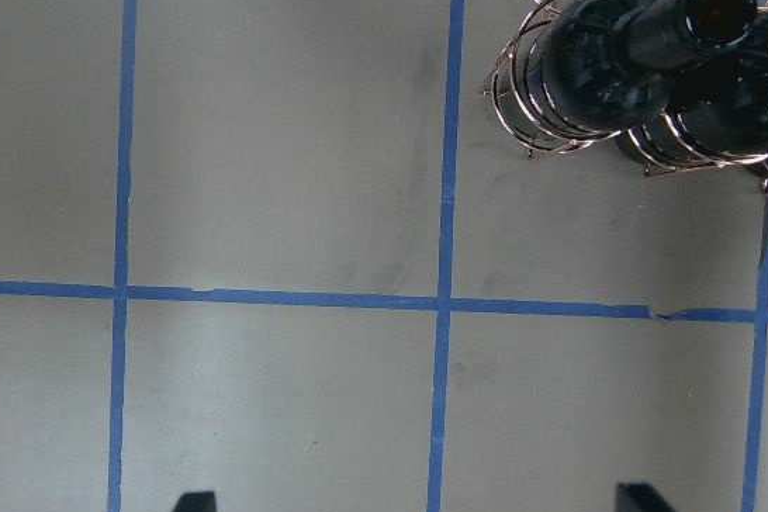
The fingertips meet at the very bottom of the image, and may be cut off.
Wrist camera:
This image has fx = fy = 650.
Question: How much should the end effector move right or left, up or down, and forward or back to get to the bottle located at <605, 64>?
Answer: Right by 10.0 centimetres; up by 13.7 centimetres; forward by 15.5 centimetres.

